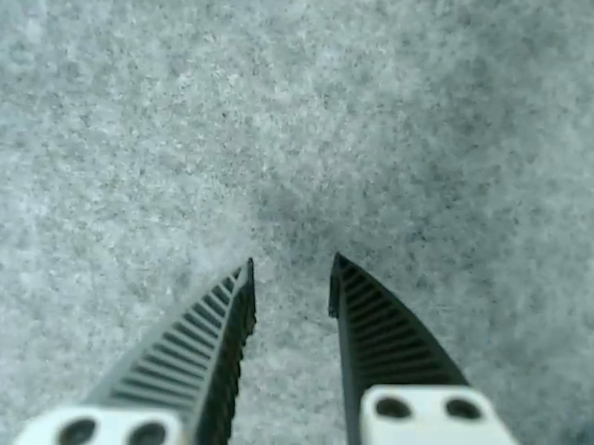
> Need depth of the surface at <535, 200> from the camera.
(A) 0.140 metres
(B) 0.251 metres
A
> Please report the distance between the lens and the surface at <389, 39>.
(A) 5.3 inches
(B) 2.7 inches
A
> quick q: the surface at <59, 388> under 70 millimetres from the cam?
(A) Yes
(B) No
B
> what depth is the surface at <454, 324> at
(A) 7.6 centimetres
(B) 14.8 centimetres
B
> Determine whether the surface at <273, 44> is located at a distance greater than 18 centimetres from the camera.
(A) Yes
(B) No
B
